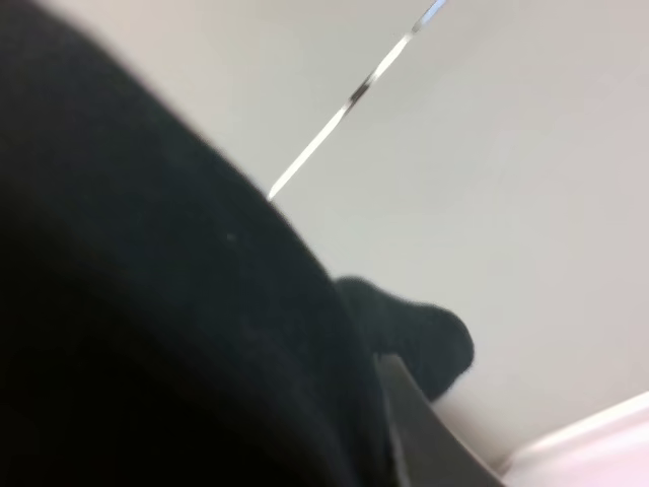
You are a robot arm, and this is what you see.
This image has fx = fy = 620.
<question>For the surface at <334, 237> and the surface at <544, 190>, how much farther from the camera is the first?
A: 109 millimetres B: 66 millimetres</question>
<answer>A: 109 millimetres</answer>
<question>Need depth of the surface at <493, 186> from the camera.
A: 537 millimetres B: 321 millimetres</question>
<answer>A: 537 millimetres</answer>
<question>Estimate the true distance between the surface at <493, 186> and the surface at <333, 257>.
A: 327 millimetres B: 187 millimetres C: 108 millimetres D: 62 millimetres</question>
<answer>B: 187 millimetres</answer>
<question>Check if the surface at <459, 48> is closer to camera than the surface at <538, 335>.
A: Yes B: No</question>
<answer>A: Yes</answer>
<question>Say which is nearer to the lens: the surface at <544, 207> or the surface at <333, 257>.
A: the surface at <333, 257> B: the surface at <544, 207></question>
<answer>B: the surface at <544, 207></answer>
